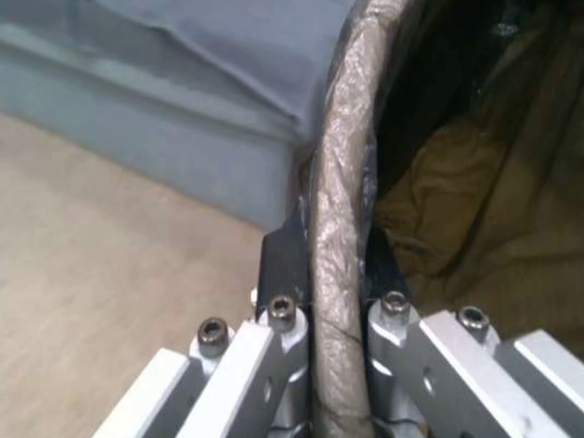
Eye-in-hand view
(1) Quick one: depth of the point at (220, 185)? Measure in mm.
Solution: 661 mm
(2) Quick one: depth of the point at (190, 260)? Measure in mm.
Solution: 641 mm
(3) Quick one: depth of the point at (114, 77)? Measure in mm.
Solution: 611 mm
